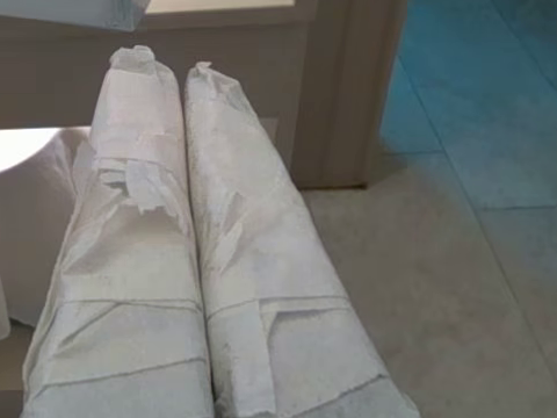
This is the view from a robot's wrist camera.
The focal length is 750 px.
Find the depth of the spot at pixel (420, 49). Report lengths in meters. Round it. 1.86 m
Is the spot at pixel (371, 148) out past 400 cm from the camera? No
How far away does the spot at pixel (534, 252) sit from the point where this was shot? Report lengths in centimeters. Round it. 155 cm
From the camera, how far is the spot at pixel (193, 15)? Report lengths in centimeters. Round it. 50 cm
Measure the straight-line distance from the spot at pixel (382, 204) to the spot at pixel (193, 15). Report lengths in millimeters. 1114 mm
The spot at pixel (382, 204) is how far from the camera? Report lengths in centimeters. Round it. 157 cm
